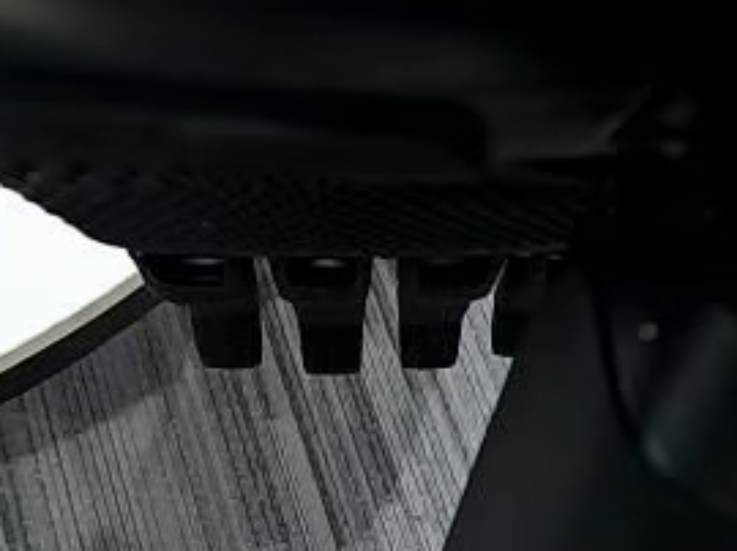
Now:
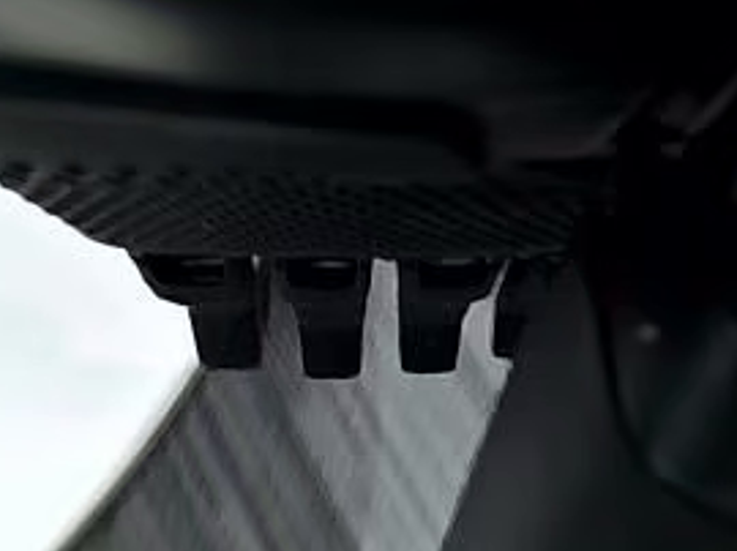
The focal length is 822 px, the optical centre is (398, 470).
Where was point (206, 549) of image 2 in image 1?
[254, 450]
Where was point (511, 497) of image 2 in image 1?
on the gripper
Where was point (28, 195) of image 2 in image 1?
on the gripper
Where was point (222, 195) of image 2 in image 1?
on the gripper
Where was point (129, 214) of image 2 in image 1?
on the gripper
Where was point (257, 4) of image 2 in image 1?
on the gripper
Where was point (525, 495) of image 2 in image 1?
on the gripper
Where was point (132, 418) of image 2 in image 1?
hidden
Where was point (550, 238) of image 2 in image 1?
on the gripper
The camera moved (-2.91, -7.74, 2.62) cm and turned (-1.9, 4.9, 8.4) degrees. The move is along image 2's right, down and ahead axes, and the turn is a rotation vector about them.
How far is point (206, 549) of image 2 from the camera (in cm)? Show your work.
Same point in image 1: (254, 450)
Lens distortion: small
Without the rotation = (254, 450) rotated by (1.9, -4.9, -8.4) degrees = (177, 449)
Disparity in y = 449 - 549 = -100 px
Pixels from centre = 449 - 470 = -21 px
Depth = (focal length · move down - pixels from centre · move ahead) / disparity = (822 · (-7.74) - (-21) · 2.62) / (-100) = (-6362.28 - (-55.02)) / (-100) = -6307.26 / (-100) = 63.1 cm
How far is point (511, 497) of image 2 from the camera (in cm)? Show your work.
Same point in image 1: it moves with the camera, so can't triangulate
Depth ≈ 5.8 cm
